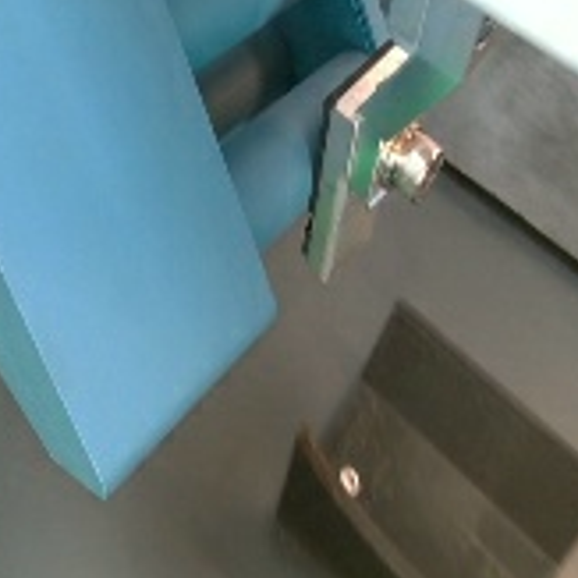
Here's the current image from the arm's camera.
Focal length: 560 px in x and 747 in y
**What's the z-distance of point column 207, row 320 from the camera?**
Point column 207, row 320 sits about 4.1 inches away.

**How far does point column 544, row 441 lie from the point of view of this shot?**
11.5 inches from the camera.

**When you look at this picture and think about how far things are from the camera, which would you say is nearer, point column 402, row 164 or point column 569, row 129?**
It looks like point column 402, row 164 is nearer.

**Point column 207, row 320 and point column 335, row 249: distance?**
Looks like 1.7 inches.

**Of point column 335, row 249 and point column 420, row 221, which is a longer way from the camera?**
Point column 420, row 221 lies farther out.

